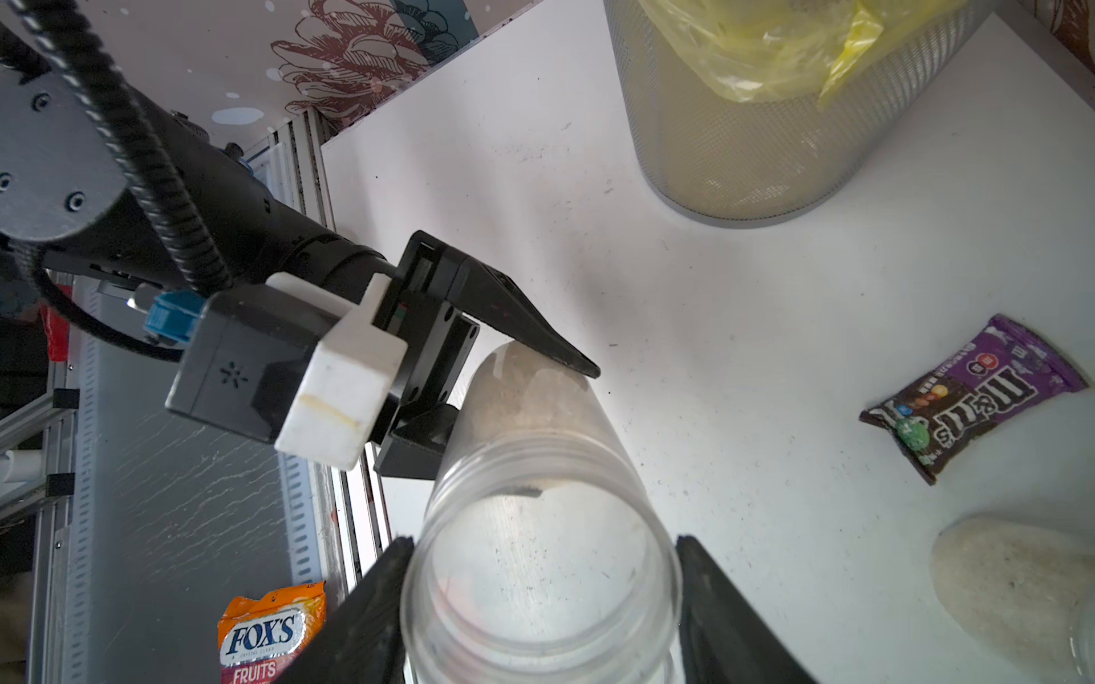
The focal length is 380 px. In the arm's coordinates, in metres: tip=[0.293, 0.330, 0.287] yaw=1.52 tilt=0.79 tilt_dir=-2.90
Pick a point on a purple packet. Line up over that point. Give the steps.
Purple packet: pixel (986, 402)
Where the gripper would land: (630, 484)
Gap right in the picture: about 0.251 m
Gap up in the picture: about 0.058 m
Picture right, in the arm's axes = (cos(yaw), sin(yaw)) = (cos(1.52), sin(1.52)) = (0.051, 0.999)
Picture up, in the arm's axes = (-sin(yaw), cos(yaw)) = (-0.999, 0.051)
Move = gap right * picture right + gap up * picture up = 0.251 * (0.051, 0.999) + 0.058 * (-0.999, 0.051) = (-0.045, 0.254) m
Target = tip + move = (0.293, 0.330) + (-0.045, 0.254) = (0.248, 0.584) m
Length of the move = sqrt((-0.045)^2 + 0.254^2) = 0.258 m
Lined up before the move (within 0.02 m)? 0.258 >= 0.02, so no
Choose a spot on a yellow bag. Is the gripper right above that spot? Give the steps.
Yellow bag: pixel (766, 51)
Where the gripper would land: (630, 484)
Gap right in the picture: about 0.087 m
Gap up in the picture: about 0.190 m
Picture right, in the arm's axes = (cos(yaw), sin(yaw)) = (cos(1.52), sin(1.52)) = (0.051, 0.999)
Picture up, in the arm's axes = (-sin(yaw), cos(yaw)) = (-0.999, 0.051)
Move = gap right * picture right + gap up * picture up = 0.087 * (0.051, 0.999) + 0.190 * (-0.999, 0.051) = (-0.185, 0.097) m
Target = tip + move = (0.293, 0.330) + (-0.185, 0.097) = (0.108, 0.427) m
Length of the move = sqrt((-0.185)^2 + 0.097^2) = 0.209 m
Lined up (within 0.02 m)? 0.209 >= 0.02, so no
